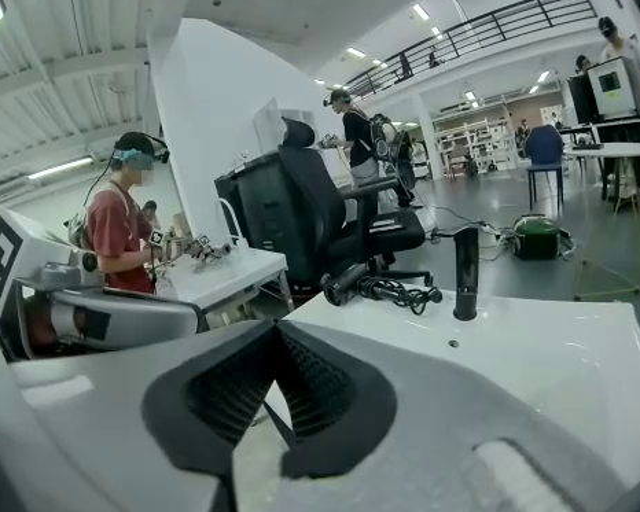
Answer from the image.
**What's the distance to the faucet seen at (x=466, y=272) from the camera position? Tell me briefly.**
About 34 centimetres.

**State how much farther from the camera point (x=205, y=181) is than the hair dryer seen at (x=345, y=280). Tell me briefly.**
75 centimetres.

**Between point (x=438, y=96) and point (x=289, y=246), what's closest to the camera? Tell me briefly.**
The nearer one is point (x=289, y=246).

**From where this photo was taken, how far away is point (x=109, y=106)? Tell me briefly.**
Its depth is about 145 centimetres.

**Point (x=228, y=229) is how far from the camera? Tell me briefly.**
Approximately 143 centimetres.

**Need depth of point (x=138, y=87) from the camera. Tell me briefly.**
Roughly 146 centimetres from the viewpoint.

